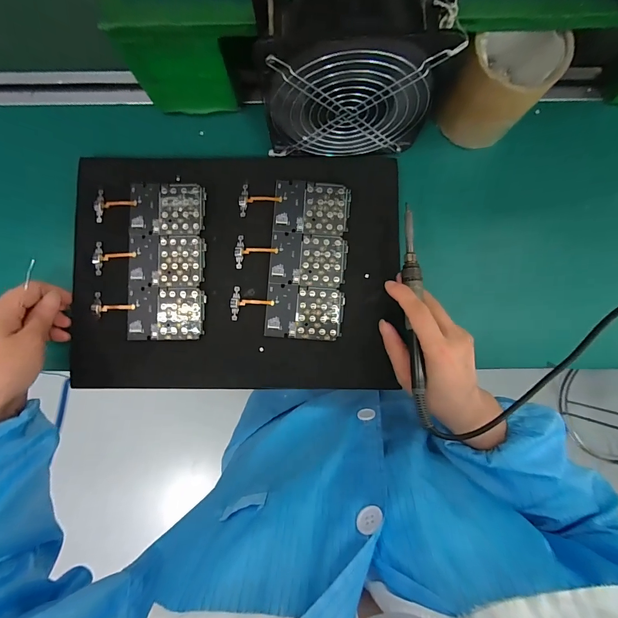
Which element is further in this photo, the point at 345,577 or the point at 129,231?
the point at 129,231

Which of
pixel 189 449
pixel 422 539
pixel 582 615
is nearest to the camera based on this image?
pixel 582 615

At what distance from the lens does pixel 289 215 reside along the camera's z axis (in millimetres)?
344

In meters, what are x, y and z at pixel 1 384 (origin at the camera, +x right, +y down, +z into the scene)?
(-0.255, 0.063, 0.268)

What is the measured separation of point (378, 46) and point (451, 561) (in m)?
0.35

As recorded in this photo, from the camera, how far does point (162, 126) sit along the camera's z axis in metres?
0.36

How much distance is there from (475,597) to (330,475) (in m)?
0.12

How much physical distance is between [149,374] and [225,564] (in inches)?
7.61

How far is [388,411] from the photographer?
0.36 metres

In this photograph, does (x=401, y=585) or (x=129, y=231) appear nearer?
(x=401, y=585)

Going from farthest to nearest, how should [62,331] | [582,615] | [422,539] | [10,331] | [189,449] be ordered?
[189,449] > [62,331] > [10,331] > [422,539] > [582,615]

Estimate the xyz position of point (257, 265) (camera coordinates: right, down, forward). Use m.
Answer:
(-0.055, -0.046, 0.344)

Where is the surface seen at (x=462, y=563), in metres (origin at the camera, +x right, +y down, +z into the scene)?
(0.095, 0.157, 0.199)

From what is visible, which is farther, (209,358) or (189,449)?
(189,449)

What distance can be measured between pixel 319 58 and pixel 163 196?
0.21 metres

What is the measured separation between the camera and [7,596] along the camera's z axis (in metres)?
0.25

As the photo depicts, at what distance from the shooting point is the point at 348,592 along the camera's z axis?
7.13 inches

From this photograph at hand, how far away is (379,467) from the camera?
0.900 feet

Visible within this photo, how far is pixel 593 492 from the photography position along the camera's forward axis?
0.30m

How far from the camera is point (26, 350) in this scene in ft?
0.92

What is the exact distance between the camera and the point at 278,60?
227 mm

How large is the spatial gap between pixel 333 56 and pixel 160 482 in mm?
708

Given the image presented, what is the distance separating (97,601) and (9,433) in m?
0.14
